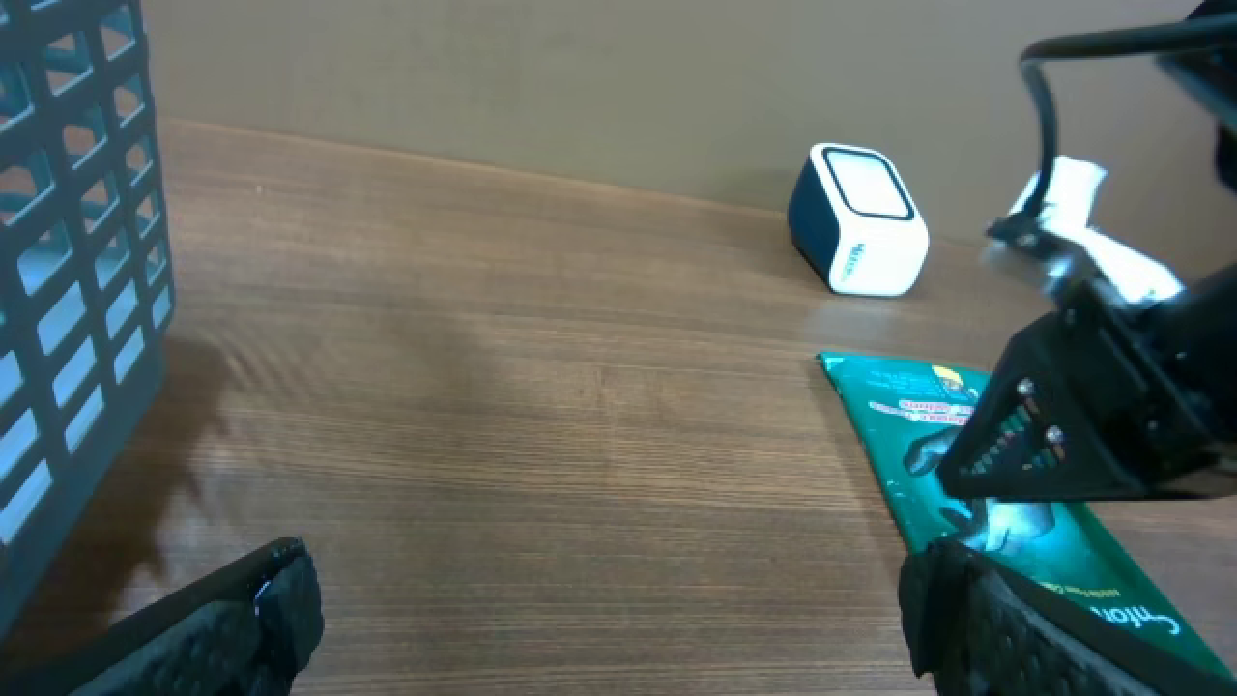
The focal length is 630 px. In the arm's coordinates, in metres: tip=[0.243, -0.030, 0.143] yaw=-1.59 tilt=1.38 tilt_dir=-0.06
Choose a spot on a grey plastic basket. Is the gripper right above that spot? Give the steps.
Grey plastic basket: pixel (87, 296)
Going straight down, the gripper lands: below the image
Error right in the image ≈ -0.184 m
Error up in the image ≈ 0.138 m
Image right, in the arm's axes = (cos(yaw), sin(yaw)) = (cos(-1.59), sin(-1.59)) = (-0.019, -1.000)
Image up, in the arm's axes = (-sin(yaw), cos(yaw)) = (1.000, -0.019)
Move = error right * image right + error up * image up = -0.184 * (-0.019, -1.000) + 0.138 * (1.000, -0.019) = (0.141, 0.181) m
Goal = tip + move = (0.243, -0.030) + (0.141, 0.181) = (0.384, 0.151) m
Length of the move = sqrt(0.141^2 + 0.181^2) = 0.229 m
Lined up (within 0.02 m)? 0.229 >= 0.02, so no
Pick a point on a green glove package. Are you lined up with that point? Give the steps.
Green glove package: pixel (909, 397)
Going straight down, the gripper lands: below the image
Error right in the image ≈ 0.228 m
Error up in the image ≈ 0.257 m
Image right, in the arm's axes = (cos(yaw), sin(yaw)) = (cos(-1.59), sin(-1.59)) = (-0.019, -1.000)
Image up, in the arm's axes = (-sin(yaw), cos(yaw)) = (1.000, -0.019)
Move = error right * image right + error up * image up = 0.228 * (-0.019, -1.000) + 0.257 * (1.000, -0.019) = (0.253, -0.233) m
Goal = tip + move = (0.243, -0.030) + (0.253, -0.233) = (0.496, -0.263) m
Length of the move = sqrt(0.253^2 + (-0.233)^2) = 0.344 m
Lined up (within 0.02 m)? 0.344 >= 0.02, so no
